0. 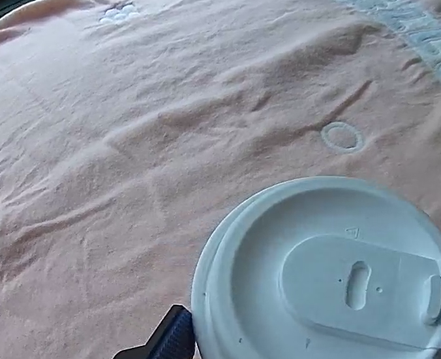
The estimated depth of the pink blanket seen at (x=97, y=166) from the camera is 233 millimeters.
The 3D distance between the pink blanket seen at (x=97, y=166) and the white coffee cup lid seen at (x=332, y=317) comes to 173 millimeters.
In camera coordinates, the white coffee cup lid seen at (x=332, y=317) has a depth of 102 millimeters.
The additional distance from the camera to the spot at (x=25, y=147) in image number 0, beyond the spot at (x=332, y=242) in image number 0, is 141 millimeters.
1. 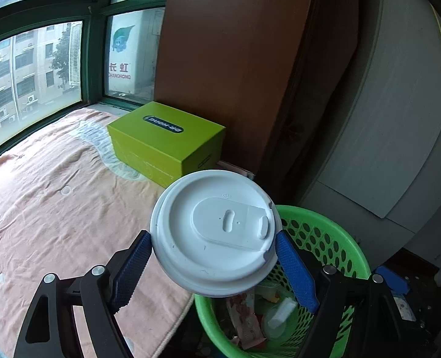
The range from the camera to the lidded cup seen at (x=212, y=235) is 108 millimeters.
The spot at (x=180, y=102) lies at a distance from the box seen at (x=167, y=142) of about 151 millimeters.
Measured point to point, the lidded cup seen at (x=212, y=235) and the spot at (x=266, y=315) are 364 millimeters apart.
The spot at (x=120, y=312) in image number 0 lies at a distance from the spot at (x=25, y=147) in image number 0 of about 146 millimeters.
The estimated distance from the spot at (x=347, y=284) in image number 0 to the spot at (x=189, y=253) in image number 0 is 97 millimeters.
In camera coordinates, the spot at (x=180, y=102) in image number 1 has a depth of 401 millimeters.
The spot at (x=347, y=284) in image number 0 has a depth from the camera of 107 millimeters.
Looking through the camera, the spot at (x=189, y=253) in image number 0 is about 190 millimeters away.
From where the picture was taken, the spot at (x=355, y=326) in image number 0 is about 99 millimeters away.
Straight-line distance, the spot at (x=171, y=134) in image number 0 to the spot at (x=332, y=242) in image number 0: 153 millimeters.
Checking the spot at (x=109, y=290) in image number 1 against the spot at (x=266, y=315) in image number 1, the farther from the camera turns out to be the spot at (x=266, y=315) in image number 1.
